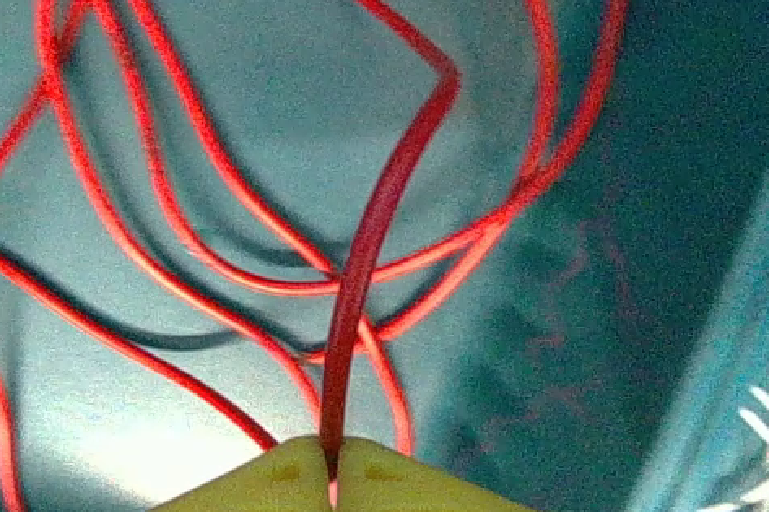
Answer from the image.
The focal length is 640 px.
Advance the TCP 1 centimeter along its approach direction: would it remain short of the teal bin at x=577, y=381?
yes
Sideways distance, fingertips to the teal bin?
4.5 centimeters to the right.
